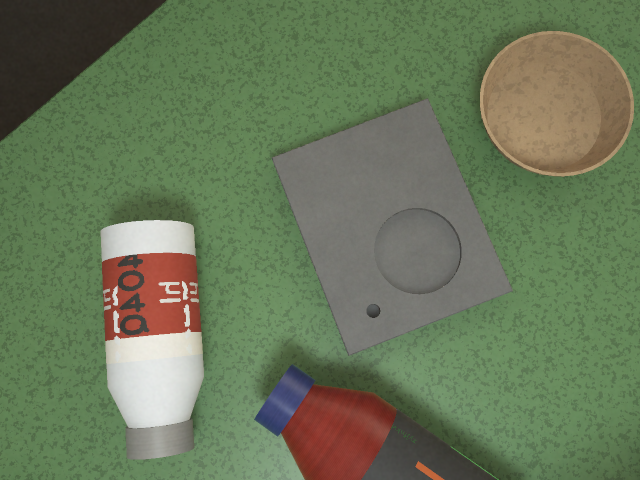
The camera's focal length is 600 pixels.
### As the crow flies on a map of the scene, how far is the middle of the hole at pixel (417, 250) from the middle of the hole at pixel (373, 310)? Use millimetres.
37

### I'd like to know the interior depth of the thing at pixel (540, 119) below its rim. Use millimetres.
18

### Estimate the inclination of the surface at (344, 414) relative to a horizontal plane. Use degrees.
41

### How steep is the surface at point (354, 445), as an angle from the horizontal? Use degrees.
10

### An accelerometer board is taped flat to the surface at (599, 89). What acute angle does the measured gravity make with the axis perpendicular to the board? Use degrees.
66

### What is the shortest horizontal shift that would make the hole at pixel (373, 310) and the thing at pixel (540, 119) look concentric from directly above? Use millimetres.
135

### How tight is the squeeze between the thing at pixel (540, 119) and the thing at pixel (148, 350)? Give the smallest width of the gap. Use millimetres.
150

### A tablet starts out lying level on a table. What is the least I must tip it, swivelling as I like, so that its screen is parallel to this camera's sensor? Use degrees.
9

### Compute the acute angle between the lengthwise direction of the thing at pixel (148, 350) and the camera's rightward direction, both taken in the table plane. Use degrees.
84

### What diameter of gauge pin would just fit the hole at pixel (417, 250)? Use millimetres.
43

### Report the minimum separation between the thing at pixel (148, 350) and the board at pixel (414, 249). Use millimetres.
49

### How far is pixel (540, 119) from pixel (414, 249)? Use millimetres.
96

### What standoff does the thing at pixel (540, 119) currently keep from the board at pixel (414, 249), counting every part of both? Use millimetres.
19

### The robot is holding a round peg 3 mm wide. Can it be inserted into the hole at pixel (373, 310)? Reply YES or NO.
YES

